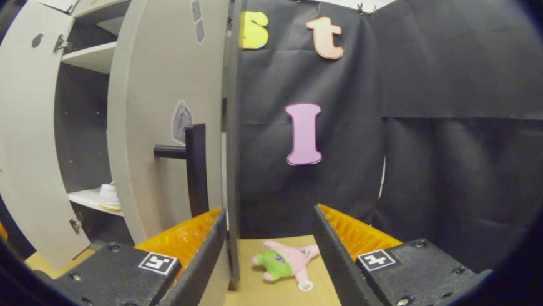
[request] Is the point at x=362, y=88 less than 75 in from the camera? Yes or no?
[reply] yes
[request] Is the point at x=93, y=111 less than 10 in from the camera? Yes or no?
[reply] no
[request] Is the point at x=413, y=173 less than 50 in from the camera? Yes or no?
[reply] yes
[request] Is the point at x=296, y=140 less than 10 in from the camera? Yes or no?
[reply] no
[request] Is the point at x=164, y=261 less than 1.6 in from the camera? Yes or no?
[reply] no
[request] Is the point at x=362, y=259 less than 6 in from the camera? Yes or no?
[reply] yes
